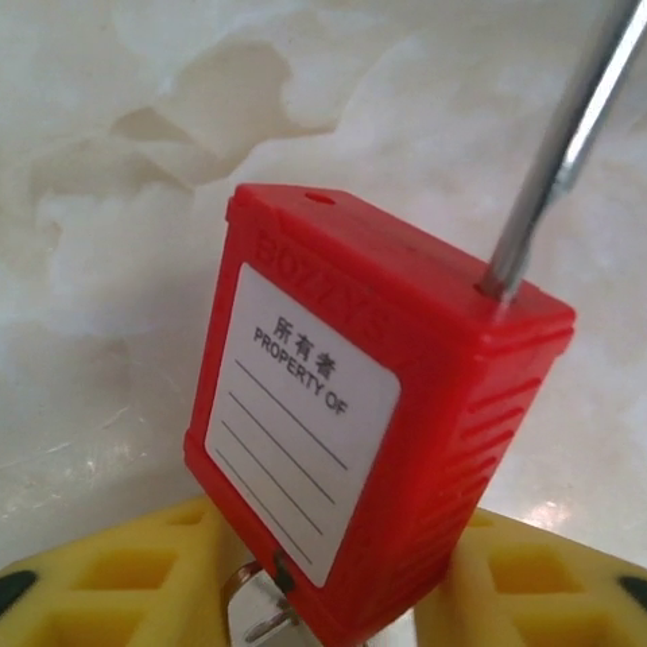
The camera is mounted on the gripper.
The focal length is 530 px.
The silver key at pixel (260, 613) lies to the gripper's left.
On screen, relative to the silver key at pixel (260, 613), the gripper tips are higher.
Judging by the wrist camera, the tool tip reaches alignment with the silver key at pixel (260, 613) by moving down.
